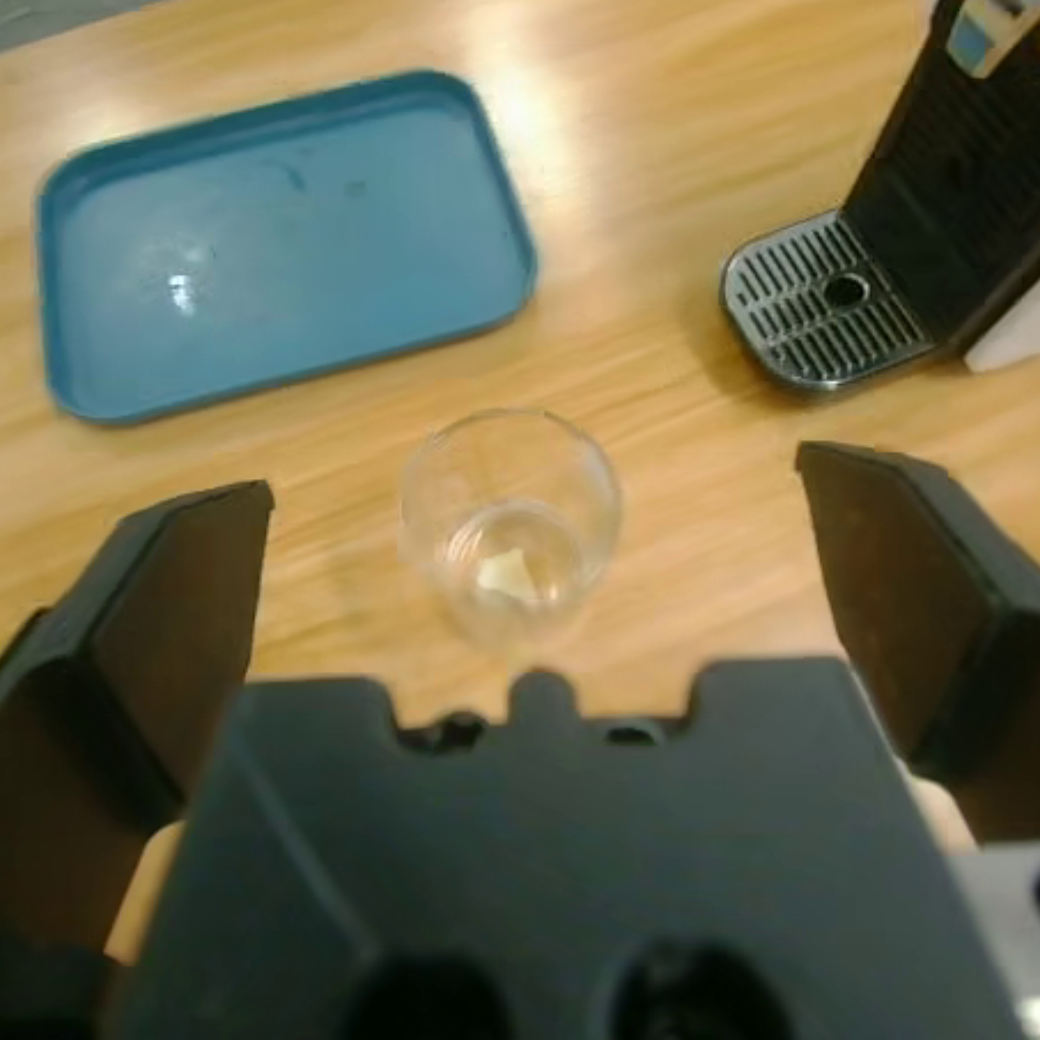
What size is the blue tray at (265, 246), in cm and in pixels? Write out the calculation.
Real size ≈ 24.2 cm
Edge pixels: (42, 303), (508, 183)
Apparent size = √((508 - 42)² + (303 - 183)²) = 481 px
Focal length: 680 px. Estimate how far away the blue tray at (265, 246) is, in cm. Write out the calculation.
Distance = focal length × real size / apparent size = 680 × 24.2 / 481 = 34.2 cm
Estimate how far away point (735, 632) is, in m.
0.28
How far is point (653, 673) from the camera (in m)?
0.28
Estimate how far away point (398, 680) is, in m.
0.28
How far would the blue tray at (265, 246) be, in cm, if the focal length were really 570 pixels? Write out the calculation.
Distance = focal length × real size / apparent size = 570 × 24.2 / 481 = 28.7 cm
